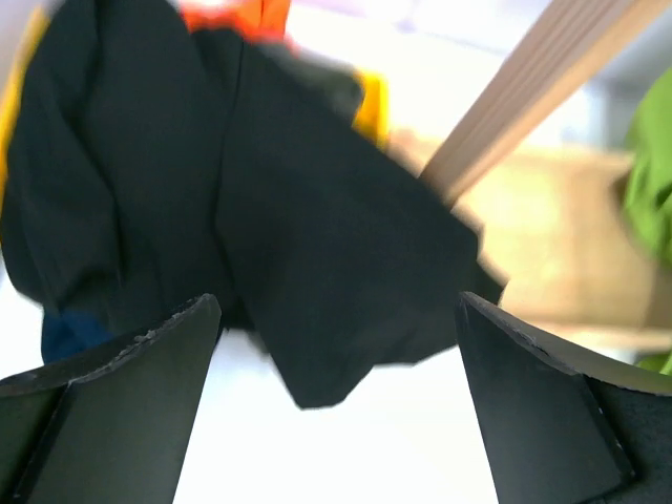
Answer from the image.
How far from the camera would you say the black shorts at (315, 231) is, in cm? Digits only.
30.0
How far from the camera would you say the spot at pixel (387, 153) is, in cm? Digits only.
32.4
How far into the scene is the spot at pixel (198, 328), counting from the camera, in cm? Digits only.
13.1
